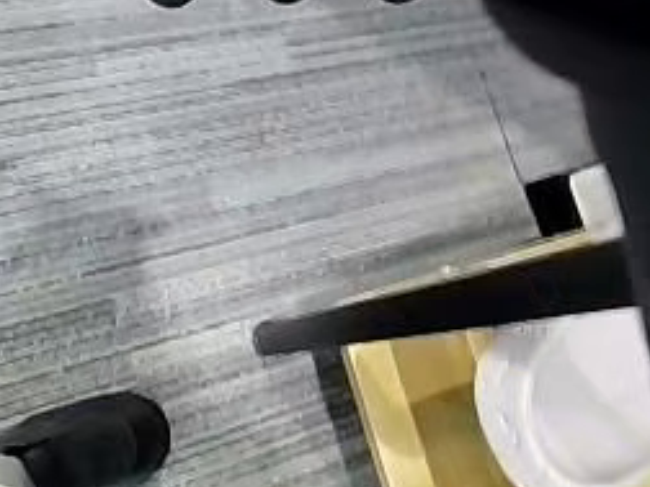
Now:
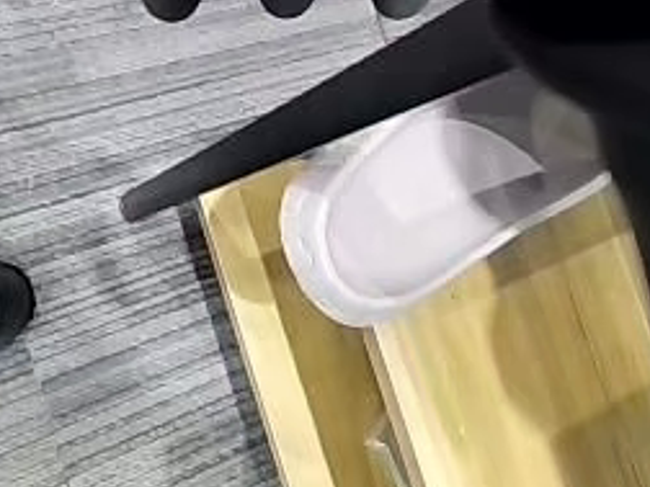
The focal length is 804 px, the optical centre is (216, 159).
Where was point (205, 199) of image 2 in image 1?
[353, 349]
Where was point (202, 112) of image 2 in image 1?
[333, 242]
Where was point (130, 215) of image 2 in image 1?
[262, 349]
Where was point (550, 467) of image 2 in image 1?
out of view
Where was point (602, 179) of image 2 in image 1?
out of view
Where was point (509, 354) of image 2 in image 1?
out of view
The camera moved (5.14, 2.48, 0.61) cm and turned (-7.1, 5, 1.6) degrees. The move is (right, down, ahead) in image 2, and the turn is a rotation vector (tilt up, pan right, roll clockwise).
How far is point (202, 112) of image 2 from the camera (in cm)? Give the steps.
In image 1: (333, 242)
Lens distortion: small
Corrected for the turn = (333, 242) rotated by (7.1, -5, -1.6) degrees = (262, 139)
Parallax in x = 262 − 202 = 60 px
Pixels from centre = 262 − 216 = 46 px
Depth = (focal length × move right − pixels from centre × move ahead) ÷ parallax = (804 × 5.14 − 46 × 0.61) ÷ 60 = (4132.56 − 28.06) ÷ 60 = 4104.5 ÷ 60 = 68.4 cm
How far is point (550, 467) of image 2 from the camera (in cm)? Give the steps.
In image 1: out of view, so can't triangulate
Depth ≈ 35.5 cm
